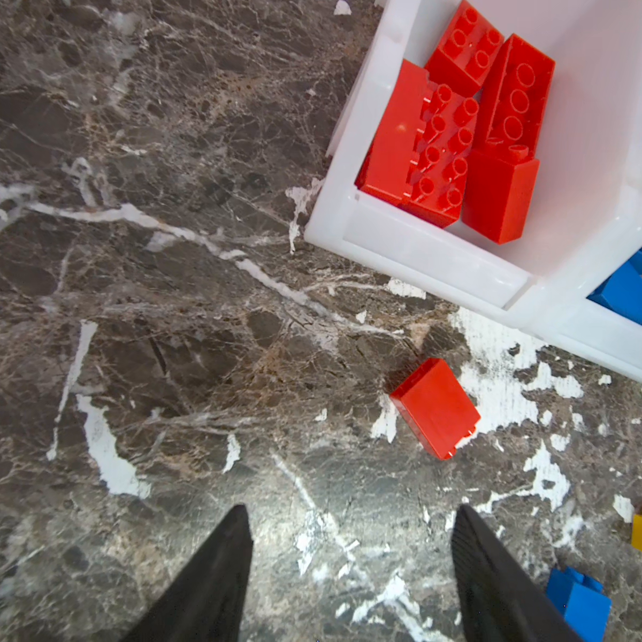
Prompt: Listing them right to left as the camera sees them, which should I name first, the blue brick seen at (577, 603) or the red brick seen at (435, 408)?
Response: The blue brick.

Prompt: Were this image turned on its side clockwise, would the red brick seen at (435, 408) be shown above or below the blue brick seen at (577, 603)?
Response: Above.

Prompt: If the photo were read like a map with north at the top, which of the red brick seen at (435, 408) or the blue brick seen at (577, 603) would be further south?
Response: The blue brick.

